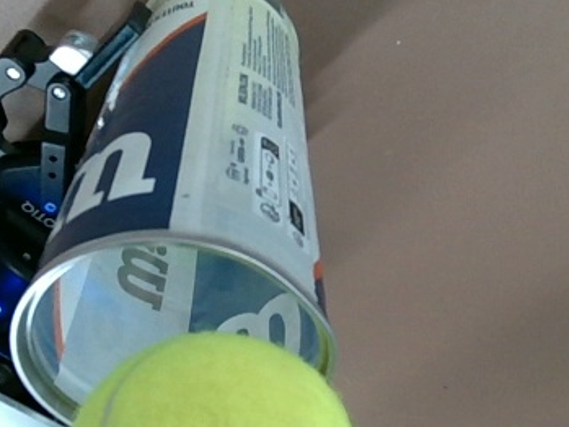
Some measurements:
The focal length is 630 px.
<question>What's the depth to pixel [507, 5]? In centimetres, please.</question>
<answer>30.9</answer>
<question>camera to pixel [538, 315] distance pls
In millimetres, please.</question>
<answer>445</answer>
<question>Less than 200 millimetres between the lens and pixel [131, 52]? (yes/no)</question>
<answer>No</answer>
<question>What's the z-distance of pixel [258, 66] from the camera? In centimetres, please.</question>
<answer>21.1</answer>
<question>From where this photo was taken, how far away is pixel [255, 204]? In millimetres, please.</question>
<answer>159</answer>
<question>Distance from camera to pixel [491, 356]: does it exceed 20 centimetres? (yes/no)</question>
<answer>Yes</answer>
